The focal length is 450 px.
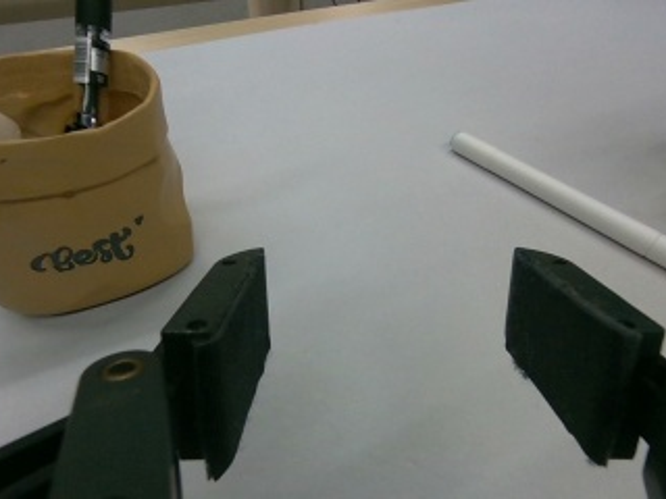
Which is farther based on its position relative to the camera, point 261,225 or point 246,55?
point 246,55

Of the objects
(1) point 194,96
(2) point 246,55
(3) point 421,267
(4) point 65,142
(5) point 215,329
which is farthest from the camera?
(2) point 246,55

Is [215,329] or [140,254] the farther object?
[140,254]

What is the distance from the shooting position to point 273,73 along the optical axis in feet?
1.134

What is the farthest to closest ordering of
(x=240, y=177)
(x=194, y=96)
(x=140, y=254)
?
(x=194, y=96) → (x=240, y=177) → (x=140, y=254)

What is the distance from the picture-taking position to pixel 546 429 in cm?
15.2

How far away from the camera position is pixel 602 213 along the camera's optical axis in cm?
22.1

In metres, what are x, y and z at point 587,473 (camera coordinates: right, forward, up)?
(0.082, 0.142, -0.072)

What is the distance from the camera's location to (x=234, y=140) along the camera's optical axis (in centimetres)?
27.9

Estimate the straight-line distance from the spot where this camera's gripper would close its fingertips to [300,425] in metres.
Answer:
0.071

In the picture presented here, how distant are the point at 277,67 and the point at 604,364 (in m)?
0.338

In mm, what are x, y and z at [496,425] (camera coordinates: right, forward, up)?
(56, 153, -61)

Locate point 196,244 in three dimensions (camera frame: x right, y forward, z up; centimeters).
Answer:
(-6.4, 21.4, 0.2)

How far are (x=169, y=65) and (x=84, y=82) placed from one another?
213 millimetres

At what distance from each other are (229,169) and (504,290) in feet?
0.527

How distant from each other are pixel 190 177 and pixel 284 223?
6.6 centimetres

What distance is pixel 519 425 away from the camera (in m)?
0.153

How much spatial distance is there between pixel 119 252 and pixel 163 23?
7.792ft

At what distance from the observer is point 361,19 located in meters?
0.430

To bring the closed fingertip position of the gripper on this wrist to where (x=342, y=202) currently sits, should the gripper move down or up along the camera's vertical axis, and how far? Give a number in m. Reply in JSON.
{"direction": "up", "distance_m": 0.031}

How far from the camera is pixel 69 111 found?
0.592ft

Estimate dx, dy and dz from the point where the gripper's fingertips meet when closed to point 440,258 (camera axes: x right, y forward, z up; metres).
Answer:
(0.036, 0.097, 0.002)

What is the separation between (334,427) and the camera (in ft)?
0.499

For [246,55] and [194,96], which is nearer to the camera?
[194,96]

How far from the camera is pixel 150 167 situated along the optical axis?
0.159m

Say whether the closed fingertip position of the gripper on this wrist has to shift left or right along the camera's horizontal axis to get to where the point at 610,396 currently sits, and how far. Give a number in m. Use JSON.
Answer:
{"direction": "right", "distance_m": 0.029}

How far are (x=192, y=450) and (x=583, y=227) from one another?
0.727 feet
